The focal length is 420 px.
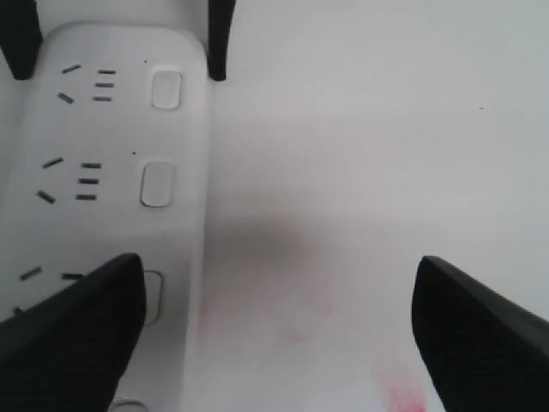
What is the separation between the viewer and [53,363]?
0.251 feet

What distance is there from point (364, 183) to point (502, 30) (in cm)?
11.9

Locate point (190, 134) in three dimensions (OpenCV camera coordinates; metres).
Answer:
(-0.034, -0.028, 0.168)

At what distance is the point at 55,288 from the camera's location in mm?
148

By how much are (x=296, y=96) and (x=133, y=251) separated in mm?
109

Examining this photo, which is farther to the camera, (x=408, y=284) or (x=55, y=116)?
(x=408, y=284)

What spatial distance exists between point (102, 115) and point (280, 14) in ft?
0.362

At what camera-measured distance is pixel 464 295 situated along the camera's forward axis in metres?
0.095

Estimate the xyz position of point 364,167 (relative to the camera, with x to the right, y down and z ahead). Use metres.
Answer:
(0.042, -0.018, 0.201)

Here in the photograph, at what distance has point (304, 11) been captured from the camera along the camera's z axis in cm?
22.2

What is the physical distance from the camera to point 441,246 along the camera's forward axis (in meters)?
0.193

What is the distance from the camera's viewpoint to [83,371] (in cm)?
8.9

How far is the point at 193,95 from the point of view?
0.572ft

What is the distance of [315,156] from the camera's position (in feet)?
0.659

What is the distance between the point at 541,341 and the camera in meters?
0.075

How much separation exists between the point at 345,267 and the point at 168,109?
10.0cm

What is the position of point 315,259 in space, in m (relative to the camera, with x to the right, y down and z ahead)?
(0.018, 0.023, 0.188)

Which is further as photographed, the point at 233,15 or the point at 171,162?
the point at 233,15

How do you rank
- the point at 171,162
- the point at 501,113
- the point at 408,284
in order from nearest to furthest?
1. the point at 171,162
2. the point at 408,284
3. the point at 501,113

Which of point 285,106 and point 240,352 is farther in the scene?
point 285,106

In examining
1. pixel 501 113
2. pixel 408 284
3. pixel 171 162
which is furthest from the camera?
pixel 501 113

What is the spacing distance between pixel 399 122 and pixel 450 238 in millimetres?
60

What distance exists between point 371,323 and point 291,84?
0.388 feet
